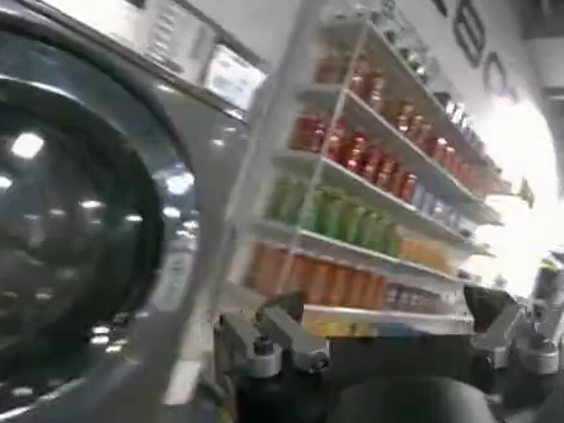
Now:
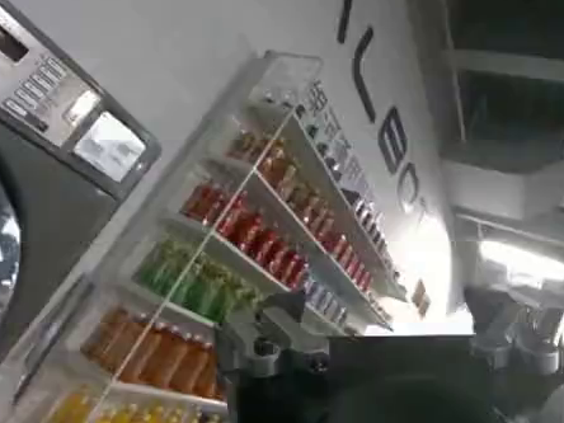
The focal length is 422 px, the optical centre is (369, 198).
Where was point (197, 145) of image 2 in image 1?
[288, 78]
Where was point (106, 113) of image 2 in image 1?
[221, 46]
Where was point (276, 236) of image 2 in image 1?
[379, 152]
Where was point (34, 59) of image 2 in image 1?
[155, 4]
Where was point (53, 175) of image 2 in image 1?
[198, 114]
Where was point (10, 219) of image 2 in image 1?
[180, 164]
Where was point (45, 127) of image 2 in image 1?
[180, 69]
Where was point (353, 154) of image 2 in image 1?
[432, 54]
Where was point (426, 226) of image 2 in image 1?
[519, 115]
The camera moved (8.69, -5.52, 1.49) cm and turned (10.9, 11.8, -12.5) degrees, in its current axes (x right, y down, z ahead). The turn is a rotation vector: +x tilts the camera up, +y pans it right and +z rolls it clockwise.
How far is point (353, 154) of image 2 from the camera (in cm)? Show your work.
Same point in image 1: (432, 54)
Lens distortion: small
Corrected for the turn = (432, 54) rotated by (-10.9, -11.8, 12.5) degrees = (364, 147)
Shift in x = 364 - 353 = 11 px
Pixels from centre = 364 - 369 = -5 px
Depth = (focal length * move right - pixels from centre * move ahead) / shift = (422 * 8.69 - (-5) * 1.49) / 11 = (3667.18 - (-7.45)) / 11 = 3674.63 / 11 = 334.1 cm
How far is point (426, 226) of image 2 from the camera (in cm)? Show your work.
Same point in image 1: (519, 115)
Lens distortion: small
Corrected for the turn = (519, 115) rotated by (-10.9, -11.8, 12.5) degrees = (431, 221)
Shift in x = 431 - 426 = 5 px, too small to triangulate
Estimated depth ≈ 546.2 cm
